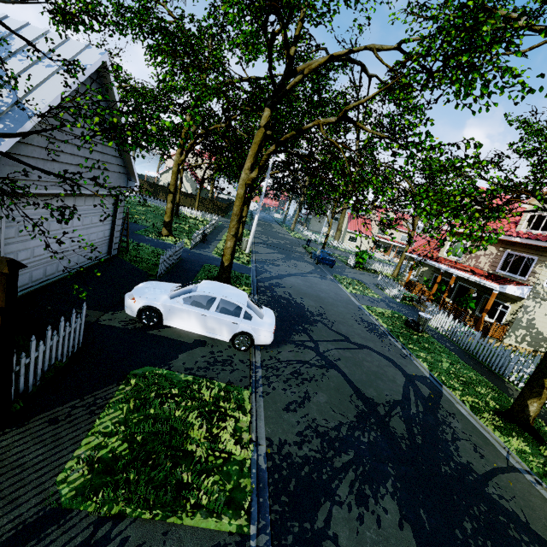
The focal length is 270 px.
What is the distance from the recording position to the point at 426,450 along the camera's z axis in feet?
21.2

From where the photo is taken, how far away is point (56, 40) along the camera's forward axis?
21.8ft

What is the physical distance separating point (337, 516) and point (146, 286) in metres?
7.15

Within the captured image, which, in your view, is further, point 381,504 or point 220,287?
point 220,287

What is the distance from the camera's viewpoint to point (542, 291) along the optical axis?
15203 millimetres

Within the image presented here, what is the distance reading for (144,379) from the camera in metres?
5.98

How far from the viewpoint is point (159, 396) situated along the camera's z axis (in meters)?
5.67

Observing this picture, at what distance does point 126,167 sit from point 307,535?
11.7 m

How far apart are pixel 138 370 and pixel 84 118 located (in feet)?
16.5

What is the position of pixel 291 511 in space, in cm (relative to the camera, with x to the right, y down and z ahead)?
(28, 378, 435)

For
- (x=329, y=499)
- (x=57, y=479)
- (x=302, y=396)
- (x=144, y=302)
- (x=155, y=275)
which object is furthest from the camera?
(x=155, y=275)

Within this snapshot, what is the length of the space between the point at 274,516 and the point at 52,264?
8194mm

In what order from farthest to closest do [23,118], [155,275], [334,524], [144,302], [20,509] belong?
[155,275] > [144,302] > [23,118] > [334,524] > [20,509]

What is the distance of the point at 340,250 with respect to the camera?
4650 centimetres

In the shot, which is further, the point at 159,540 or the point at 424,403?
the point at 424,403

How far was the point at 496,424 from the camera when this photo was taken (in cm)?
841

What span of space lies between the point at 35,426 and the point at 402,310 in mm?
18763

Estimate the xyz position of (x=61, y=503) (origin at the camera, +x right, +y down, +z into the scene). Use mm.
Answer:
(-2731, 2974, 3531)

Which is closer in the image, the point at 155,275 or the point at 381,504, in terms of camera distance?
the point at 381,504

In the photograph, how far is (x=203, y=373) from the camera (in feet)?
22.1

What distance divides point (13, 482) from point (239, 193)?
34.2ft

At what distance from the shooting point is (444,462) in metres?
6.29

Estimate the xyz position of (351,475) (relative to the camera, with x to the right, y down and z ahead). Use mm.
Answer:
(1507, 3895, 5270)
